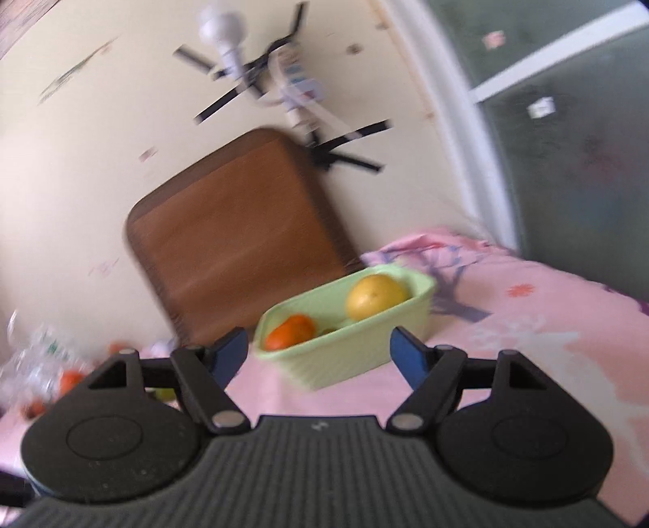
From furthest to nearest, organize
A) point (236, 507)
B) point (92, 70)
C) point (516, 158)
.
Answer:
point (92, 70), point (516, 158), point (236, 507)

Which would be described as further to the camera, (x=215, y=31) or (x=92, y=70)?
(x=92, y=70)

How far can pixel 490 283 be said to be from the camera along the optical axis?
0.309 metres

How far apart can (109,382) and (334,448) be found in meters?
0.060

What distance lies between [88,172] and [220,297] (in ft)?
1.341

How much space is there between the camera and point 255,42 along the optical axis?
47.7 centimetres

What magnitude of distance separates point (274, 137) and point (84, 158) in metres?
0.431

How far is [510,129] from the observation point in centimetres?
35.3

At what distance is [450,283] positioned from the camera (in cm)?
35.0

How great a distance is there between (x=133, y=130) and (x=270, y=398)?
558mm

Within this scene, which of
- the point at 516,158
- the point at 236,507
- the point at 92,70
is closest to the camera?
the point at 236,507

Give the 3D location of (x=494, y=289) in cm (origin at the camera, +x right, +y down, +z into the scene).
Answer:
(19.5, 3.2, 29.1)

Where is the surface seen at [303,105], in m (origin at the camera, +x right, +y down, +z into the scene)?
(-0.022, -0.254, 0.450)

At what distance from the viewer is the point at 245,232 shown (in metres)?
0.516

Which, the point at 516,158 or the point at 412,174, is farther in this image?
the point at 412,174

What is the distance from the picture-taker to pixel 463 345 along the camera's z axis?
227 mm

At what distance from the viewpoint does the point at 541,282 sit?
0.253 meters

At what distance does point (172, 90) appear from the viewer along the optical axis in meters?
0.484

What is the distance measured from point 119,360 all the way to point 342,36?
645 millimetres

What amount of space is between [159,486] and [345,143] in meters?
0.554

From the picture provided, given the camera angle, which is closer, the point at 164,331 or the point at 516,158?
the point at 516,158

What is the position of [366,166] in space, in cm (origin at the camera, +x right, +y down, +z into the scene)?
(9.0, -17.1, 52.8)

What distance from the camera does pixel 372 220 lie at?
54.4cm
